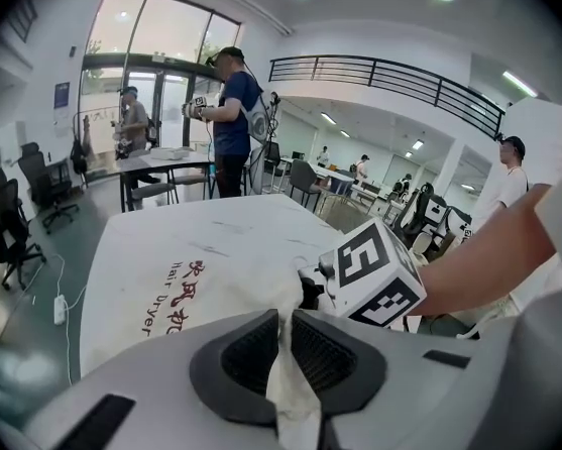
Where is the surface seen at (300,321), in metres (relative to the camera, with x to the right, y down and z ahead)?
(0.013, 0.065, 0.091)

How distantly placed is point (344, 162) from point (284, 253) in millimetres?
5882

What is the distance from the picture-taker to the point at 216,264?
11.82 inches

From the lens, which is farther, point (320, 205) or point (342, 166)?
point (342, 166)

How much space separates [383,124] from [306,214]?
4.86 metres

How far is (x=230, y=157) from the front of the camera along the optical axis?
1.04m

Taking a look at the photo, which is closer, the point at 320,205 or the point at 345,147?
the point at 320,205

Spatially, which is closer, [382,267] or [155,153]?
[382,267]

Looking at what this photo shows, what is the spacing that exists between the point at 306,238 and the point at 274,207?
21.1cm

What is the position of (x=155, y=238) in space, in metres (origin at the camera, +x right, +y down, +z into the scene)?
(-0.319, 0.030, 0.325)

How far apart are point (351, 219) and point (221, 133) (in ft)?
9.31

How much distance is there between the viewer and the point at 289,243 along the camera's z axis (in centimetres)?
42.2

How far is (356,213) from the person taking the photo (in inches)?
134.43

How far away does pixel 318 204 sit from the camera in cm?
279.6

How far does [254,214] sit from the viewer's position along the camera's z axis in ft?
1.72

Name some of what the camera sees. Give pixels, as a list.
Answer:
- bag [182, 269]

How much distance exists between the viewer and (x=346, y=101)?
9.705ft

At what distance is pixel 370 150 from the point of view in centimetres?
483.2
